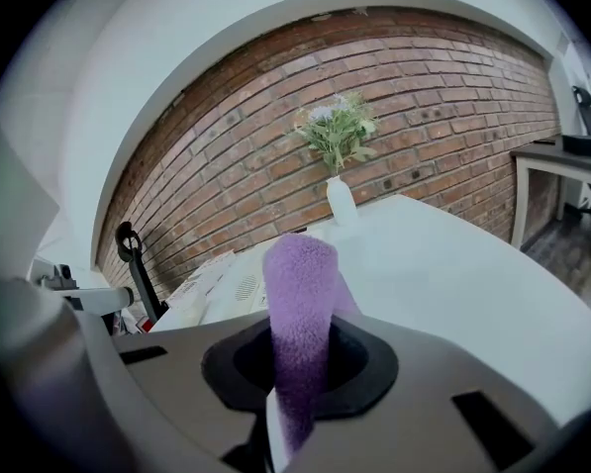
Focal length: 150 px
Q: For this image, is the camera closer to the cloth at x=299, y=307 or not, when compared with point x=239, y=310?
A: yes
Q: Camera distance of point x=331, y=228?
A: 415 mm
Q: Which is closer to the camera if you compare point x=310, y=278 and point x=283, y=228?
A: point x=310, y=278
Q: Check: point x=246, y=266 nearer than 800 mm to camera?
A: yes
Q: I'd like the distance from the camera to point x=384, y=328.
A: 63 mm
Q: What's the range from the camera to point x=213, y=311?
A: 286 mm
